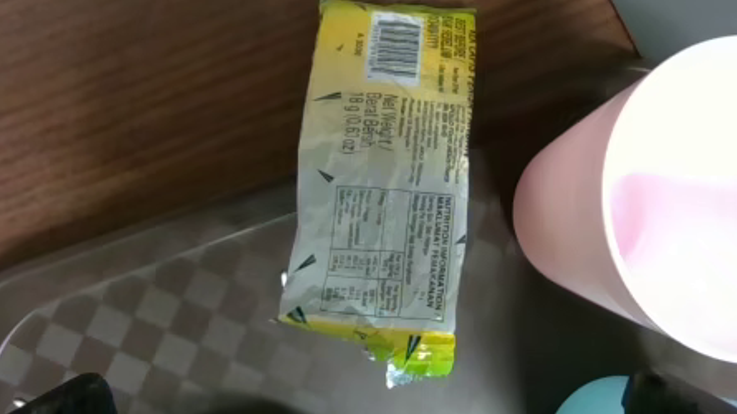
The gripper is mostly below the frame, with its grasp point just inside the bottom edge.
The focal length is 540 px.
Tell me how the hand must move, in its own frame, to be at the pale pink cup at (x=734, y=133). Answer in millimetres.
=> 93 millimetres right, 30 millimetres up, 60 millimetres forward
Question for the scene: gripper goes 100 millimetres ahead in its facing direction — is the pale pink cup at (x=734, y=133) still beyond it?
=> nope
